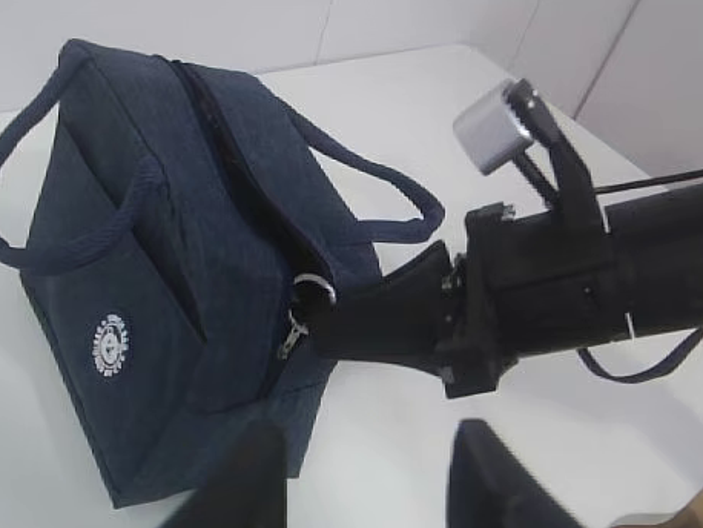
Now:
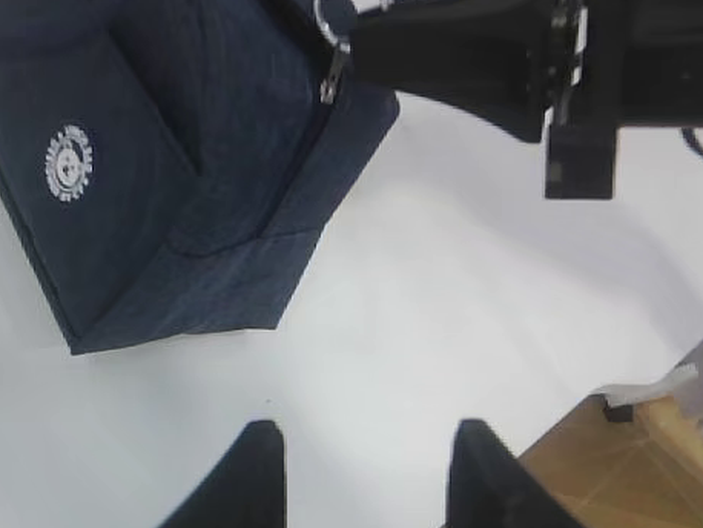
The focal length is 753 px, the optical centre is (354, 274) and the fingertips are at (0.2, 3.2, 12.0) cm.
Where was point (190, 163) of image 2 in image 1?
[198, 335]
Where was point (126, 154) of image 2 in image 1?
[152, 333]
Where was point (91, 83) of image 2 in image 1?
[127, 280]
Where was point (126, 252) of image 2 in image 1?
[156, 412]
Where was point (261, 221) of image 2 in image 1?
[265, 382]
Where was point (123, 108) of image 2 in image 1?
[148, 296]
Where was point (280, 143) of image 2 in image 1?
[261, 314]
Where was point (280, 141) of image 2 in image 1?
[261, 312]
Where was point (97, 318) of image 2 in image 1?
[134, 473]
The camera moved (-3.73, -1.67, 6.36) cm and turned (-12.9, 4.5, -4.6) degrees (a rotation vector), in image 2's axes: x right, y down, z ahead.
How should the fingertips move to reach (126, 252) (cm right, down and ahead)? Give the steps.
Match in image 1: (156, 412)
Lens distortion: small
Without the rotation = (156, 412) rotated by (12.9, -4.5, 4.6) degrees = (90, 223)
Disparity in x = 90 − 126 = -36 px
Pixels from centre = 90 − 354 = -264 px
Depth = (focal length × move right − pixels from centre × move ahead) ÷ disparity = (753 × (-3.73) − (-264) × 6.36) ÷ (-36) = (-2808.69 − (-1679.04)) ÷ (-36) = -1129.65 ÷ (-36) = 31.4 cm
Right of the camera = (x − centre x) × depth ÷ focal length = (126 − 354) × 31.4 ÷ 753 = -9.5 cm
Down from the camera = (y − centre y) × depth ÷ focal length = (252 − 274) × 31.4 ÷ 753 = -0.9 cm
From the fingertips = (right, down, depth) − fingertips = (-9.5, -0.9, 31.4) − (0.2, 3.2, 12.0) = (-9.7, -4.1, 19.4) cm
Would the fingertips close on that exact spot? no
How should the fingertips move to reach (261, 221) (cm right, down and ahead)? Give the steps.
Match in image 1: (265, 382)
Lens distortion: small
Without the rotation = (265, 382) rotated by (12.9, -4.5, 4.6) degrees = (203, 202)
Disparity in x = 203 − 261 = -58 px
Pixels from centre = 203 − 354 = -151 px
Depth = (focal length × move right − pixels from centre × move ahead) ÷ disparity = (753 × (-3.73) − (-151) × 6.36) ÷ (-58) = (-2808.69 − (-960.36)) ÷ (-58) = -1848.33 ÷ (-58) = 31.9 cm
Right of the camera = (x − centre x) × depth ÷ focal length = (261 − 354) × 31.9 ÷ 753 = -3.9 cm
Down from the camera = (y − centre y) × depth ÷ focal length = (221 − 274) × 31.9 ÷ 753 = -2.2 cm
From the fingertips = (right, down, depth) − fingertips = (-3.9, -2.2, 31.9) − (0.2, 3.2, 12.0) = (-4.1, -5.4, 19.9) cm
Would the fingertips close on that exact spot? no
